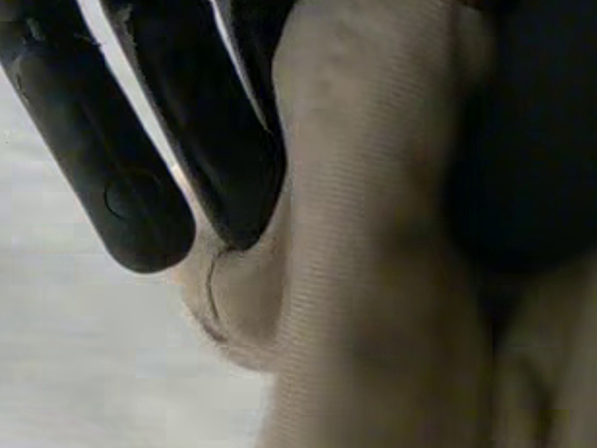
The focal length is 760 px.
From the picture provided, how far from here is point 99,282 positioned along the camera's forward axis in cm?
63.6

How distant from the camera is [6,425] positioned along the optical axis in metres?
0.589

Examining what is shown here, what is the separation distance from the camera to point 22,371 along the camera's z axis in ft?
1.972

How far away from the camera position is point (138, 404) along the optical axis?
630 millimetres

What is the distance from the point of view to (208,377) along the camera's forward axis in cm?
65.7
